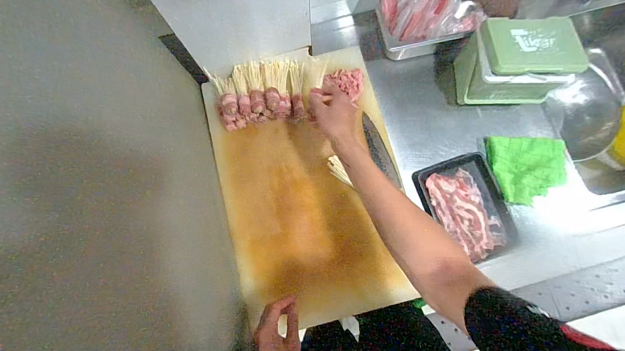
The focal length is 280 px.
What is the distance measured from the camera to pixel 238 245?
60.7 centimetres

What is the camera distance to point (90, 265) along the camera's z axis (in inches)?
12.96

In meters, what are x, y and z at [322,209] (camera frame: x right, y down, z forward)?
(0.022, 0.074, 0.625)

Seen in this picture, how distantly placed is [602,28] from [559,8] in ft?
1.094

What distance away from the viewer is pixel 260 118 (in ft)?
2.137

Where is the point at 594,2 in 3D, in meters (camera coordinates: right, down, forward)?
(0.806, -0.494, 0.811)

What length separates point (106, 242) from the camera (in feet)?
1.195

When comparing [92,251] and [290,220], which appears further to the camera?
[290,220]

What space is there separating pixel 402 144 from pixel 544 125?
323mm

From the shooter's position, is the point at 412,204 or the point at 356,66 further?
the point at 356,66

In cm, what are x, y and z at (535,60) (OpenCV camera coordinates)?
(41.9, -21.6, 53.3)

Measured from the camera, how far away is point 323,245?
61.6 centimetres

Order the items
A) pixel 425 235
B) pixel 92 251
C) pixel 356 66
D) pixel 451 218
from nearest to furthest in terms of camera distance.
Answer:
pixel 92 251
pixel 425 235
pixel 451 218
pixel 356 66

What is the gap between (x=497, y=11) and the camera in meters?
0.693

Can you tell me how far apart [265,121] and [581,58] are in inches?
24.72

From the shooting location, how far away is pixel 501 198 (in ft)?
2.040

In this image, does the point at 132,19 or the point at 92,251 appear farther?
the point at 132,19

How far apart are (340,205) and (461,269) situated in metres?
0.295

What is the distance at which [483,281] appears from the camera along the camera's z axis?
348mm

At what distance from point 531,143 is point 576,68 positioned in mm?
166

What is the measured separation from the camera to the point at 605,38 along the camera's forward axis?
3.294ft

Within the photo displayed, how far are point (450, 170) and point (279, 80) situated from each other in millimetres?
441

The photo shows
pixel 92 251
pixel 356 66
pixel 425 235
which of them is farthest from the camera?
pixel 356 66
